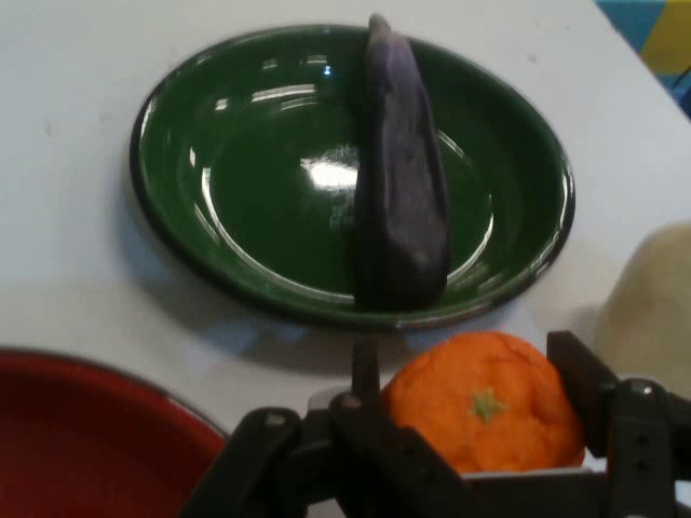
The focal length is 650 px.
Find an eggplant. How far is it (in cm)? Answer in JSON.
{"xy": [402, 196], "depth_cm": 30.5}
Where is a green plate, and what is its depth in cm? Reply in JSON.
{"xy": [243, 151], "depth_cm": 36.0}
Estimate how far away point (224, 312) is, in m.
0.298
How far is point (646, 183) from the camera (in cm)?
39.6
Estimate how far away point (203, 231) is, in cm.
31.6
